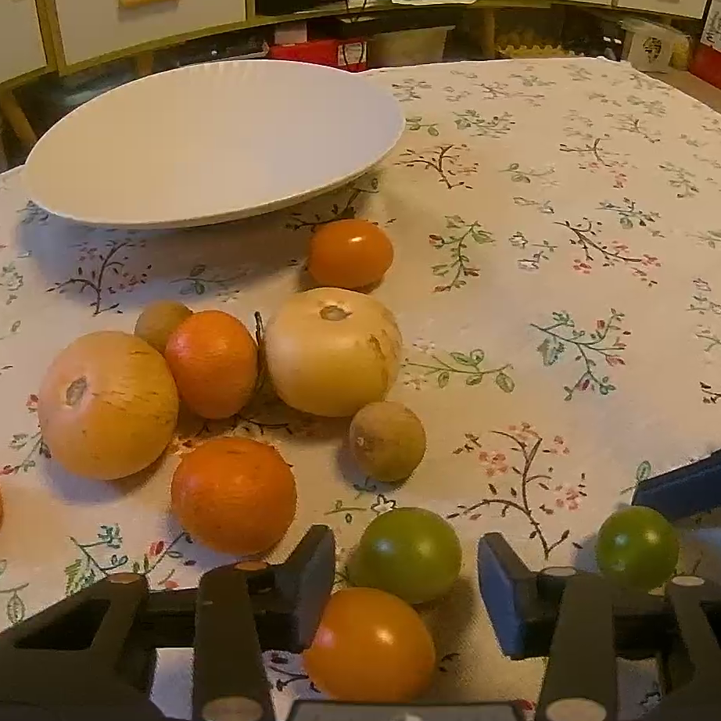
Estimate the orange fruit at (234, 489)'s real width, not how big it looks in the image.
38 millimeters
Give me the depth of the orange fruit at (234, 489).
161 millimeters
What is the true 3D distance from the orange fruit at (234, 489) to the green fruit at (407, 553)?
52 millimeters
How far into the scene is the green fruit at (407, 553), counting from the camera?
160 millimeters
